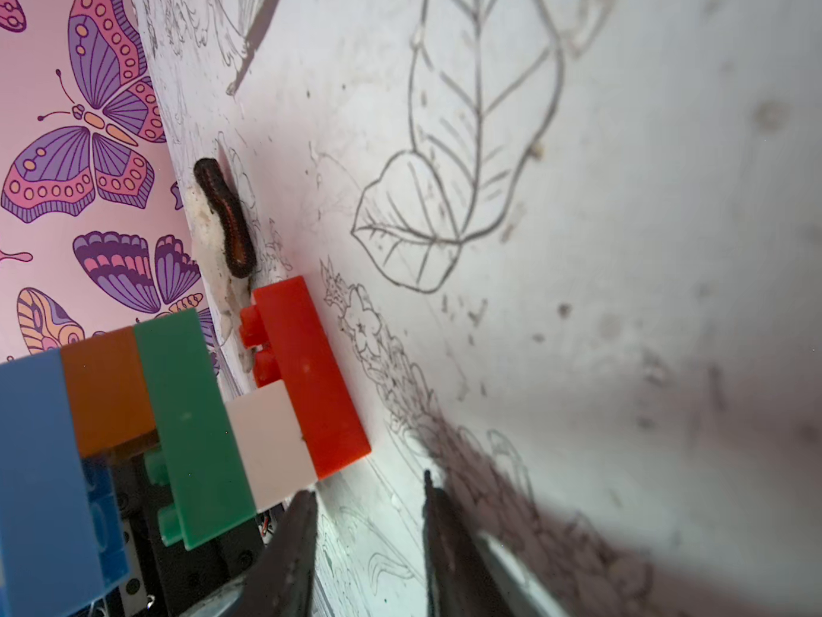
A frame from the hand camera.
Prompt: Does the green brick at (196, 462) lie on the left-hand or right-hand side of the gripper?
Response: left

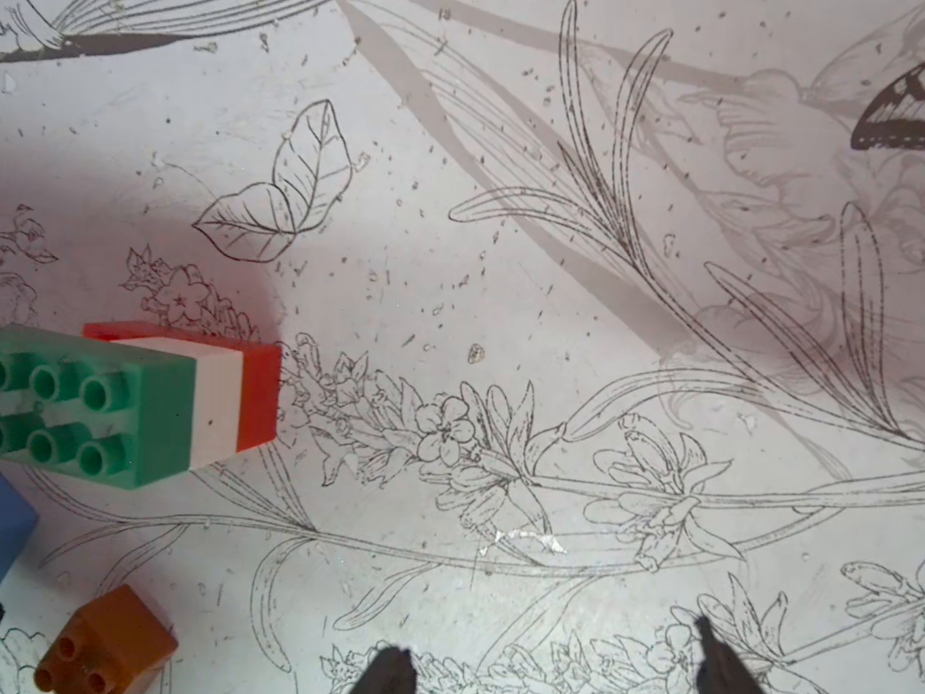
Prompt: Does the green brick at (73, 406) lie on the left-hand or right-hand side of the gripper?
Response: left

